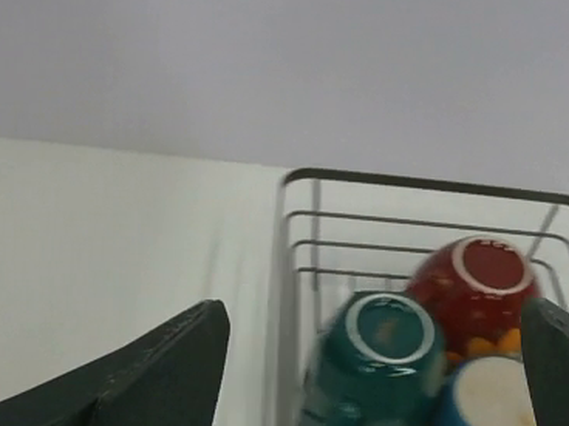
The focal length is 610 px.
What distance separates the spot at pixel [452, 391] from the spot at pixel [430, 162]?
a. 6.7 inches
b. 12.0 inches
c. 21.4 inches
b
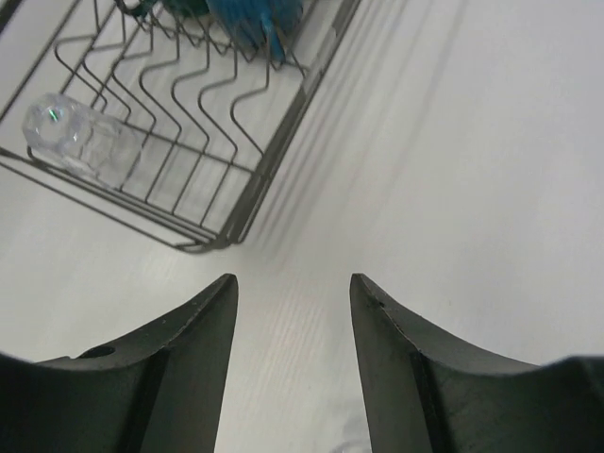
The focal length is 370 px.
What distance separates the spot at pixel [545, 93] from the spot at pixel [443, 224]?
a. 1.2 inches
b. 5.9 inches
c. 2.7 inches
b
